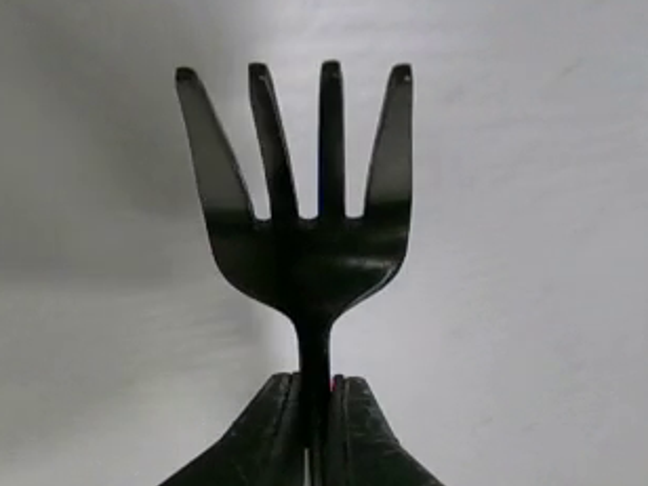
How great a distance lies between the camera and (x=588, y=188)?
17.0 cm

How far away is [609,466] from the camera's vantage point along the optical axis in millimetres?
272

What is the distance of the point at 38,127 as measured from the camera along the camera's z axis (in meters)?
0.12

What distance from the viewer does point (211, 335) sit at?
6.35 inches

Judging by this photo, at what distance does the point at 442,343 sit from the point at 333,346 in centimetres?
2.9

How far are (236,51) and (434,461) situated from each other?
0.14 metres

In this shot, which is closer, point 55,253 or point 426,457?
point 55,253

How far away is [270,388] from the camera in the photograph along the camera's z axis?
0.435 ft

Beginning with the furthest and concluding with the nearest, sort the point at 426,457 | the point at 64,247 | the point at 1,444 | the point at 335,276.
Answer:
1. the point at 426,457
2. the point at 1,444
3. the point at 64,247
4. the point at 335,276

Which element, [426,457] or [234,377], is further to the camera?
[426,457]

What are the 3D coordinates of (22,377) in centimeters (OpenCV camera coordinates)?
(-5.6, 2.5, 15.1)

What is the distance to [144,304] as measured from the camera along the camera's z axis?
15.0cm

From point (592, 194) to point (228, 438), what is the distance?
0.330ft

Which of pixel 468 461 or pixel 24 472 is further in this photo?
pixel 468 461

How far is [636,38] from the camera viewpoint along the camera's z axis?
147mm

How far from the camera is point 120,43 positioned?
0.379 ft

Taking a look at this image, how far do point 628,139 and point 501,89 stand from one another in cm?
3.6

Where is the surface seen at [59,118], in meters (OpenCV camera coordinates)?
(-0.038, -0.018, 0.120)

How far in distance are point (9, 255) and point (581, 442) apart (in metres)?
0.19

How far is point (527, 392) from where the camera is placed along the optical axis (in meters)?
0.22

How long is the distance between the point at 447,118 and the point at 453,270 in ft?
0.13

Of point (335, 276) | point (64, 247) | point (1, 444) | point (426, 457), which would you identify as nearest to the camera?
point (335, 276)

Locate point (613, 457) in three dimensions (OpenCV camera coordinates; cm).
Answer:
(9.7, 7.2, 26.7)
